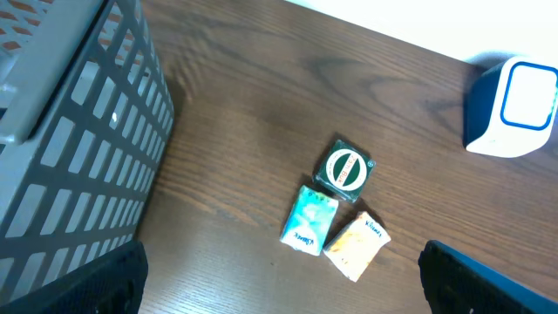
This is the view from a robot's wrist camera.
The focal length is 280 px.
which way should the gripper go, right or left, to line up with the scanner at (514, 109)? right
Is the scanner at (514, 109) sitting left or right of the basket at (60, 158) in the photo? right
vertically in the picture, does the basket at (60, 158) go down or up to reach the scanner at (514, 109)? up
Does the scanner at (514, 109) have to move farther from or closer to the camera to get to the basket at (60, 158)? closer
